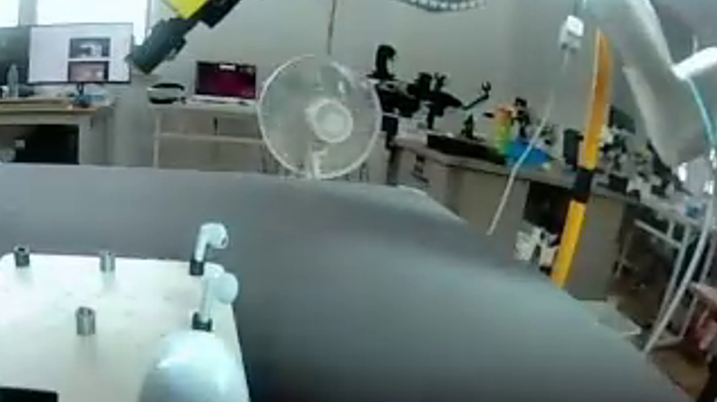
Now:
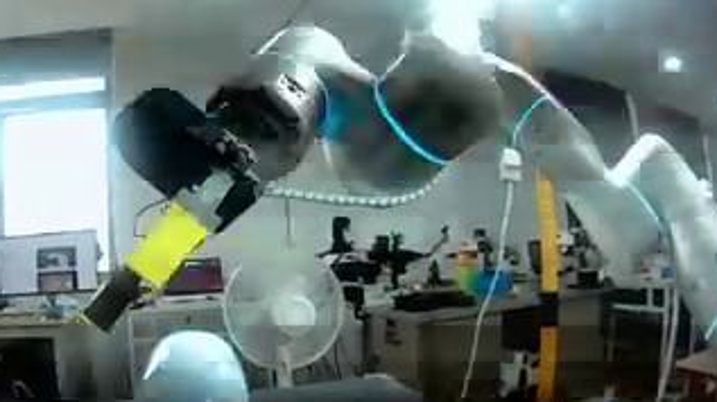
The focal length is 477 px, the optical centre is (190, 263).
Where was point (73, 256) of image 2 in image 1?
[107, 47]
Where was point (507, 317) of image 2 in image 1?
[534, 189]
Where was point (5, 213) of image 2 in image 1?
[39, 3]
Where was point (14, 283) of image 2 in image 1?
[44, 71]
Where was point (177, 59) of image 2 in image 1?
out of view
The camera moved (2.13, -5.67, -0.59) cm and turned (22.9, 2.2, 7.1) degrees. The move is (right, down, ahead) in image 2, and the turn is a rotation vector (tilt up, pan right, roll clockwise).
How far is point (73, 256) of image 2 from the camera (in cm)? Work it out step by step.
In image 1: (107, 47)
Lens distortion: too large to triangulate
Depth ≈ 244.0 cm
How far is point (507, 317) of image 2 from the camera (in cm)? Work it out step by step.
In image 1: (534, 189)
Lens distortion: too large to triangulate
Depth ≈ 159.6 cm
